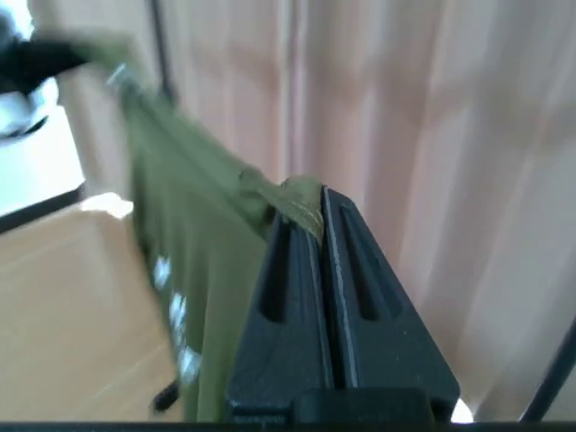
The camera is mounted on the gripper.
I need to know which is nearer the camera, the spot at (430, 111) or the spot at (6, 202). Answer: spot at (430, 111)
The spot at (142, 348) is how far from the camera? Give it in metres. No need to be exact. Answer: 1.19
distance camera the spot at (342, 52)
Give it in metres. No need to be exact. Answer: 0.75
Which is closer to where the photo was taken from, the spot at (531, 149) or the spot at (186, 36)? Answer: spot at (531, 149)
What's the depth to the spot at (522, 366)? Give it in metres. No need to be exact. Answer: 0.88
